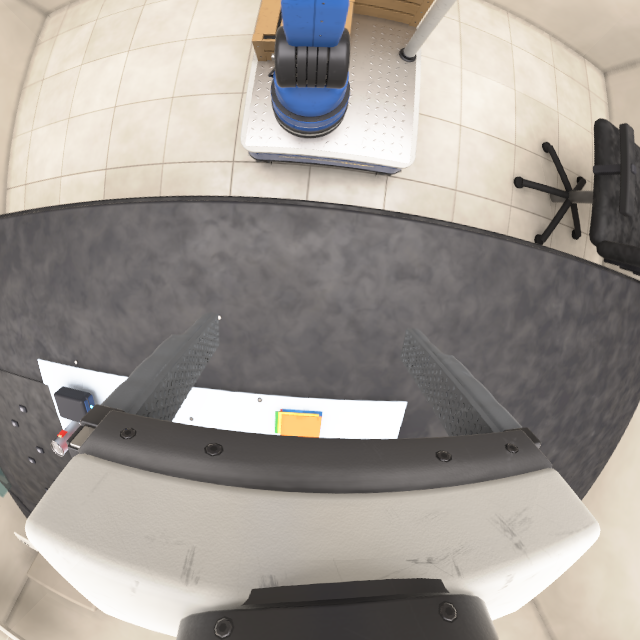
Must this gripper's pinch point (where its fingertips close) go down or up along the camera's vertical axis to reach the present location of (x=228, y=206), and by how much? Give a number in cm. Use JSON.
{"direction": "up", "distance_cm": 17.7}

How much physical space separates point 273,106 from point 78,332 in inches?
28.37

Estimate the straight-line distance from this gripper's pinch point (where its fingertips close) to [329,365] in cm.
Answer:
29.7

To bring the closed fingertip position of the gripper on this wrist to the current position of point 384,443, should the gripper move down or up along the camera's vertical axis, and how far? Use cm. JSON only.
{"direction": "down", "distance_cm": 2.1}

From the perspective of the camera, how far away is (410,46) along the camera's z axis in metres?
0.63

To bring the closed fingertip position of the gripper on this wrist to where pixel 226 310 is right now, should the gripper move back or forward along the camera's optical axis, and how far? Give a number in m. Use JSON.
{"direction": "forward", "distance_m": 0.252}

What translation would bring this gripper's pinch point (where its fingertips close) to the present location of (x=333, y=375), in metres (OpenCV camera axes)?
(0.028, 0.081, 0.296)

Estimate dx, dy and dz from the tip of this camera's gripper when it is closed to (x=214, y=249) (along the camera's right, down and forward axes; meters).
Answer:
(-0.152, -0.117, 0.222)

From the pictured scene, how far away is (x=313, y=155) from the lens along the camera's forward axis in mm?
812

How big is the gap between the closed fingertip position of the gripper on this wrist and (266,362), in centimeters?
30.0

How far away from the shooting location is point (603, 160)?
23.53 inches

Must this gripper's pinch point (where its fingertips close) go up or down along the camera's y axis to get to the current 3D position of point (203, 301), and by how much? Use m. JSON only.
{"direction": "up", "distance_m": 0.040}

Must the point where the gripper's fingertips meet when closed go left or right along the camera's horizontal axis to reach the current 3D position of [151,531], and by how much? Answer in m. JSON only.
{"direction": "left", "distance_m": 0.025}

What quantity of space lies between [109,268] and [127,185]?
0.89 metres

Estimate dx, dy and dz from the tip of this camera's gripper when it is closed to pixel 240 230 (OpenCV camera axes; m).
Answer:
(-0.111, -0.142, 0.216)

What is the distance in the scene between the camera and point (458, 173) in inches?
42.56

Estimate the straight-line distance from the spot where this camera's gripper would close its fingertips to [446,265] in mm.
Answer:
336

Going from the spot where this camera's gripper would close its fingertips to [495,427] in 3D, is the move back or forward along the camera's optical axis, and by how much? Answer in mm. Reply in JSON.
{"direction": "back", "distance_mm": 108}

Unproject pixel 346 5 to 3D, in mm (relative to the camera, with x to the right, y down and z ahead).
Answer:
(37, -435, 261)

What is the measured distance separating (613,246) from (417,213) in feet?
2.49
